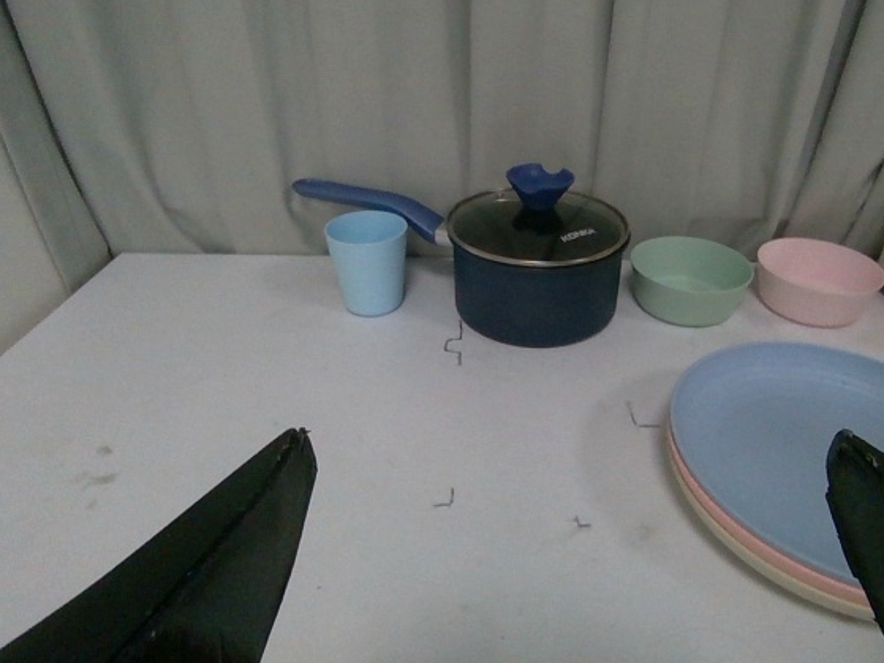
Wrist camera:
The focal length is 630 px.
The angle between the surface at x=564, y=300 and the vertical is 9°.
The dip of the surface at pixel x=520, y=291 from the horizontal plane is 82°.
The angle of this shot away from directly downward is 57°.
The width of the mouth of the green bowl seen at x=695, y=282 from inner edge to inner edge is 0.111 m.
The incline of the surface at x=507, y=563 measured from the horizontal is 0°.
